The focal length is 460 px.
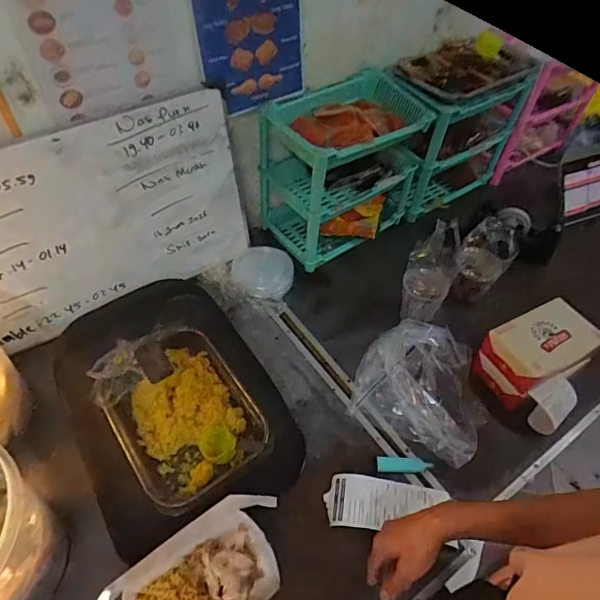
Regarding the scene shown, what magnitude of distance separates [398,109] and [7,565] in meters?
0.977

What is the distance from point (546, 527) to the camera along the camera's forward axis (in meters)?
0.517

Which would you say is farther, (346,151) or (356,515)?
(346,151)

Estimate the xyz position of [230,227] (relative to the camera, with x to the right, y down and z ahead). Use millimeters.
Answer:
(-150, -156, 1005)

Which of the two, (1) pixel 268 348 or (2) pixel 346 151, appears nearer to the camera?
(2) pixel 346 151

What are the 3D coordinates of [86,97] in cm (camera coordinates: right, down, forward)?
(-32.7, -31.0, 71.2)

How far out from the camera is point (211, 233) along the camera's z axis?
3.206 ft

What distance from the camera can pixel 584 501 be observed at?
512 millimetres

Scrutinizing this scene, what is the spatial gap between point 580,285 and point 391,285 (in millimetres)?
629

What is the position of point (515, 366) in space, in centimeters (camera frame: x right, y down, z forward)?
(36.6, 11.2, 78.9)

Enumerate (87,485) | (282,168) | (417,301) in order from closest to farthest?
(87,485) < (417,301) < (282,168)

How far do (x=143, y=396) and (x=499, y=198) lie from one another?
3.590 feet

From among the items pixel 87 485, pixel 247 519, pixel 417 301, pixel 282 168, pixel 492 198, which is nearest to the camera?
pixel 247 519

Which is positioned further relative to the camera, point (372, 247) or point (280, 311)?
point (372, 247)

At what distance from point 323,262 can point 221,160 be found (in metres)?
0.324

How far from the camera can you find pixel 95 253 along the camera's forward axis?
2.841ft

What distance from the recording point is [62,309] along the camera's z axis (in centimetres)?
89.7

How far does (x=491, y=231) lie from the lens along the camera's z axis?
953 mm

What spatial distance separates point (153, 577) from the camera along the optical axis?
2.206 ft

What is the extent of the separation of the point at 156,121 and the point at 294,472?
0.630 m

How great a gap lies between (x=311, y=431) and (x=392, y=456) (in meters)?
0.144

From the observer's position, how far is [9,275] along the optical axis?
2.645 feet

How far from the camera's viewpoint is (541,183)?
136.3cm
